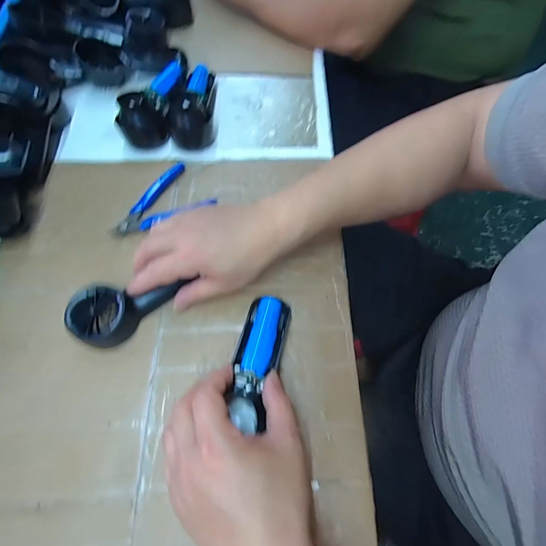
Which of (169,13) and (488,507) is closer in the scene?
(488,507)

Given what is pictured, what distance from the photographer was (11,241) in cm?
34.9

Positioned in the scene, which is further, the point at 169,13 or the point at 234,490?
the point at 169,13

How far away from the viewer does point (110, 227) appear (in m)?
0.353

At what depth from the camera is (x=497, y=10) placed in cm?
52.2

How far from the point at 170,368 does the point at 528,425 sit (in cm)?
29.8

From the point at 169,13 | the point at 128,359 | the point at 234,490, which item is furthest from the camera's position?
the point at 169,13

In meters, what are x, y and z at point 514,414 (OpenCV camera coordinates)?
(0.188, 0.111, 0.243)

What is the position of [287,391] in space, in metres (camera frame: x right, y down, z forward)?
(0.013, 0.111, 0.287)

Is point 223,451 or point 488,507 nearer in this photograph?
point 223,451

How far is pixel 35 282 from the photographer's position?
1.064ft

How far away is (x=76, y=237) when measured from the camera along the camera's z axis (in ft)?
1.152

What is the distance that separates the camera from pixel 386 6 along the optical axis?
1.415ft

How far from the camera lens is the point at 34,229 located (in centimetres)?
35.6

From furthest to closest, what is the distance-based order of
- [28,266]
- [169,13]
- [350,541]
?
1. [169,13]
2. [28,266]
3. [350,541]

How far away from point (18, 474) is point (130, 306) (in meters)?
0.163

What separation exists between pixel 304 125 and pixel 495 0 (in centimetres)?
39.9

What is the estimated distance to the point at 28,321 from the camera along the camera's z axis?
30.7 centimetres

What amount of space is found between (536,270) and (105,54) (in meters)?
0.584

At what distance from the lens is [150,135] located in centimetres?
40.3

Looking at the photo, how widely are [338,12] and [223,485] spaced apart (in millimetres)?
583

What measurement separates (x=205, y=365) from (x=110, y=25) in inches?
20.60

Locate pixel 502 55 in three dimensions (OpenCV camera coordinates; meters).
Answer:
(0.419, -0.397, 0.577)
